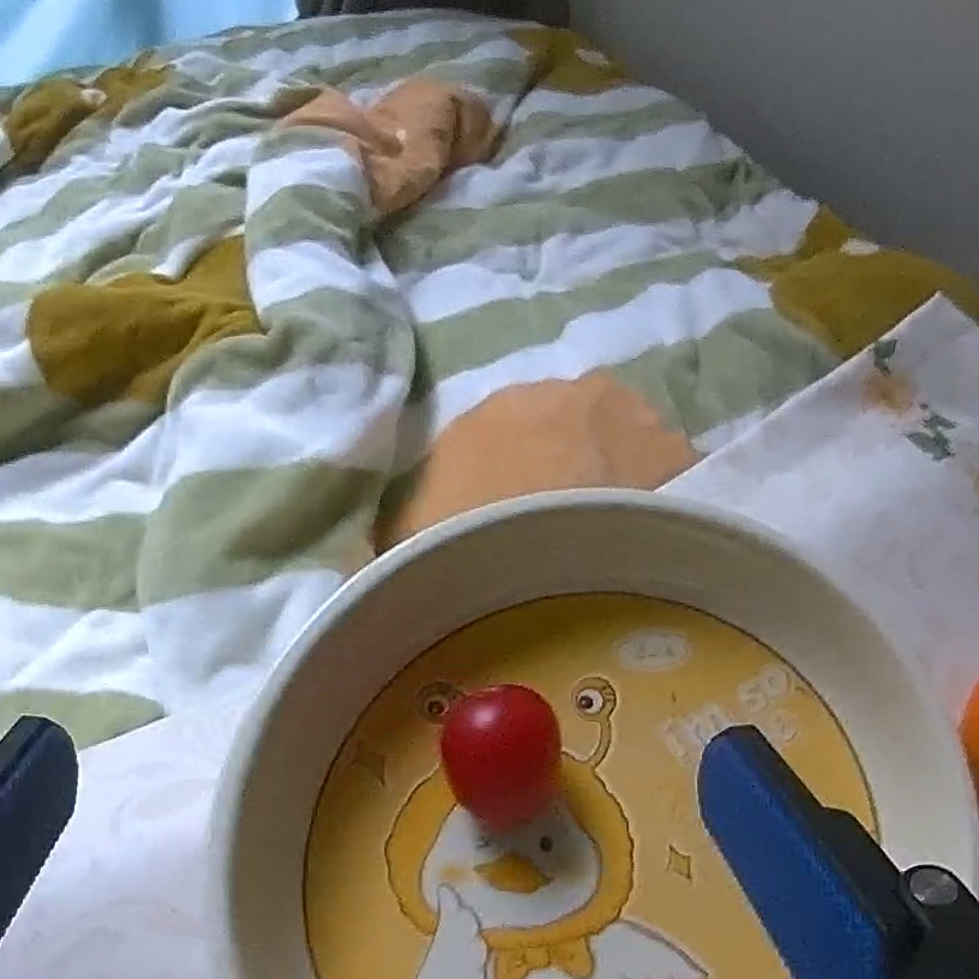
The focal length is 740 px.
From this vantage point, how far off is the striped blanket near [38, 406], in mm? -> Somewhere near 475 mm.
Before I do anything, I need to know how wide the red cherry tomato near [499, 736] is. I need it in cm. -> I'd put it at 2.8 cm.
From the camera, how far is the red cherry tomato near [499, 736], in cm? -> 16.3 cm or so.
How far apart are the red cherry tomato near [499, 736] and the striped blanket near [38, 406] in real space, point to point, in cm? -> About 43.4 cm apart.
